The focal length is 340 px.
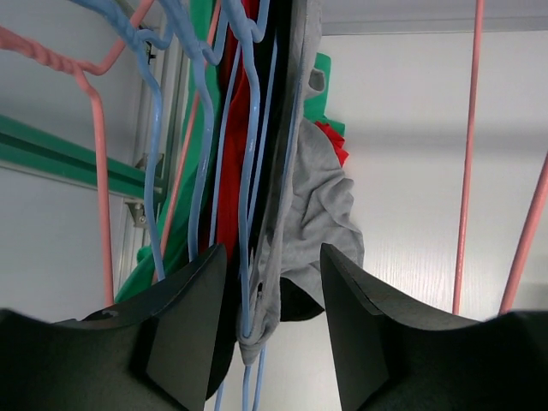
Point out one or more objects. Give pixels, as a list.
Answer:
- grey strap [257,330]
- blue hanger [248,171]

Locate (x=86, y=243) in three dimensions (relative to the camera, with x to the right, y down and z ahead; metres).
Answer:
(-0.291, 0.051, 0.514)

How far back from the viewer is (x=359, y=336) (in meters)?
0.081

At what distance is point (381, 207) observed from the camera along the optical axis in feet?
1.675

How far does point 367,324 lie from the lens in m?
0.073

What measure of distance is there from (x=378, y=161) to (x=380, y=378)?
487 millimetres

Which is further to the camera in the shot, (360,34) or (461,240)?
(360,34)

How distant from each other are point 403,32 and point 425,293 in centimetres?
41.4

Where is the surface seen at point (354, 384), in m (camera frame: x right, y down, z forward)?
(0.021, 0.046, 0.088)

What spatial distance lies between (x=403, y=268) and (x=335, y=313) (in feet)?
1.382

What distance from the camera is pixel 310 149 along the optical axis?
1.555 ft

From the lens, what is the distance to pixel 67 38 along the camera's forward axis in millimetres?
467

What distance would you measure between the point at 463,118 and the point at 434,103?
0.049 metres

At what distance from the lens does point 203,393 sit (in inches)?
4.13

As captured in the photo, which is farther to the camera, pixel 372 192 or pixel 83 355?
pixel 372 192

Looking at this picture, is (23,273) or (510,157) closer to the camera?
(23,273)

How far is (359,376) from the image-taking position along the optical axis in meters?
0.081

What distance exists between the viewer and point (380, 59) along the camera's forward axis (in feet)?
1.761
